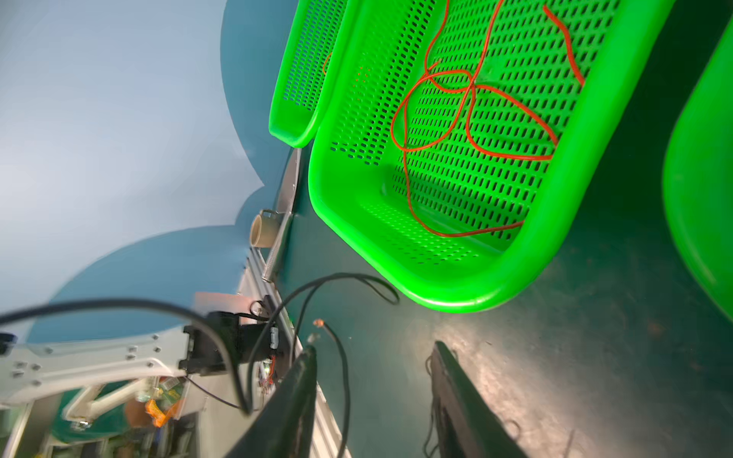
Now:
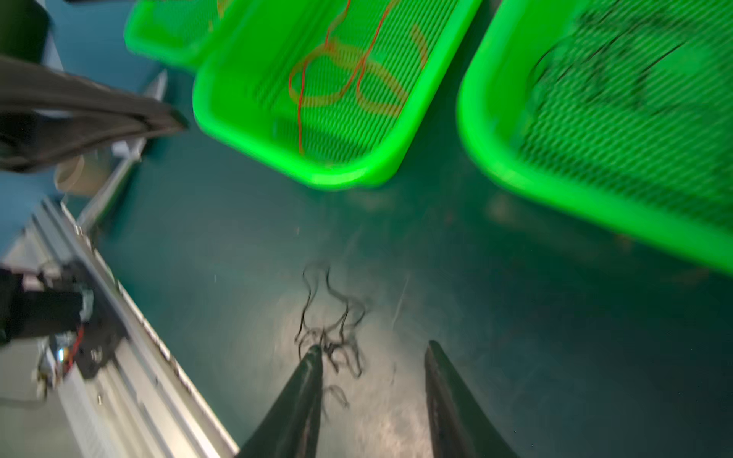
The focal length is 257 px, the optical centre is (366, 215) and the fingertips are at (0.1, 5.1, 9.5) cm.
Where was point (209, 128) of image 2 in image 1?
[322, 217]
